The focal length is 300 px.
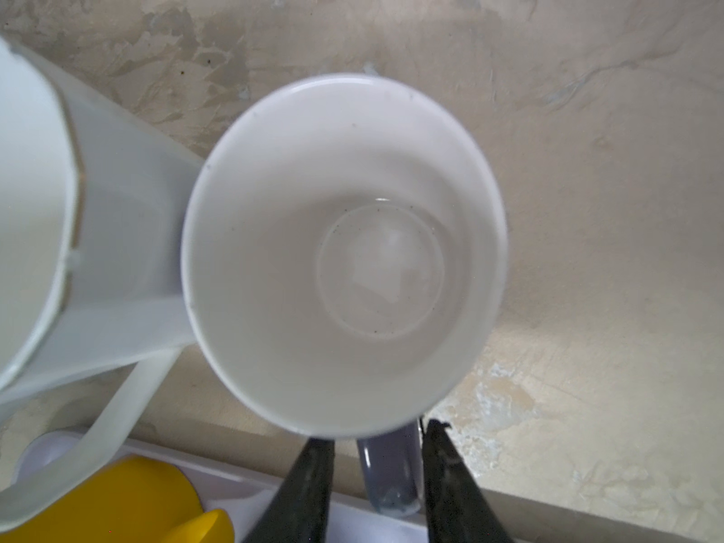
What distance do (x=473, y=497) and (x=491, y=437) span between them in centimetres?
9.8

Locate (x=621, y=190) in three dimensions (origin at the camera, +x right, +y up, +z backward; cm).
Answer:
(12.6, 3.7, -14.0)

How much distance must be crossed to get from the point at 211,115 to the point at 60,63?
0.123 metres

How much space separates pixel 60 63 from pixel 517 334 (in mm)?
329

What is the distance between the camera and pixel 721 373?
0.128m

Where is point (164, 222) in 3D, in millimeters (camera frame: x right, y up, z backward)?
(-52, 12, -84)

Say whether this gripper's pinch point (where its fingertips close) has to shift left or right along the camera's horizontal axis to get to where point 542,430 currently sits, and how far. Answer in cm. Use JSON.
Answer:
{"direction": "right", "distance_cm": 8.3}

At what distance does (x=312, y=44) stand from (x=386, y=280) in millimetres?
135

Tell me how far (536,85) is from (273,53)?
0.487ft

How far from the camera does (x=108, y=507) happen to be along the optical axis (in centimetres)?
15.0

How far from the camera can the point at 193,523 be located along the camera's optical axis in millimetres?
152

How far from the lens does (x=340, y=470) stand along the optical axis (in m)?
0.163

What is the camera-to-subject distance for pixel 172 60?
197 mm

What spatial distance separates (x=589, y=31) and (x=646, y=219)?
9.3 centimetres

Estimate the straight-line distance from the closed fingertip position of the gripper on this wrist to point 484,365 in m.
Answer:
0.079

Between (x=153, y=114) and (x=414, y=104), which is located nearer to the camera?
(x=414, y=104)

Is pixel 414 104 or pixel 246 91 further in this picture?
pixel 246 91

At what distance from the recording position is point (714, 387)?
129 mm

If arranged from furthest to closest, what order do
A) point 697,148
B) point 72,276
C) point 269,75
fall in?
point 269,75
point 697,148
point 72,276

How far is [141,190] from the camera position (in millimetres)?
78

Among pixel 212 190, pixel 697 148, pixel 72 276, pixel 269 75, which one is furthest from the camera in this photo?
pixel 269 75

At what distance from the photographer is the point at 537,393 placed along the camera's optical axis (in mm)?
144

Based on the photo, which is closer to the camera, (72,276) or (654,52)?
(72,276)

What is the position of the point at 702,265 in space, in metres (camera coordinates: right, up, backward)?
(0.157, 0.003, -0.131)

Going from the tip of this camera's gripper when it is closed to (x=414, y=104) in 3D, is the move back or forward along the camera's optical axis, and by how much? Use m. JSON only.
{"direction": "back", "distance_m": 0.019}

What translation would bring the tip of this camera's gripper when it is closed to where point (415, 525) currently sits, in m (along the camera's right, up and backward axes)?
(0.022, -0.068, -0.056)

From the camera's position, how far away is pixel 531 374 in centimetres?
14.5
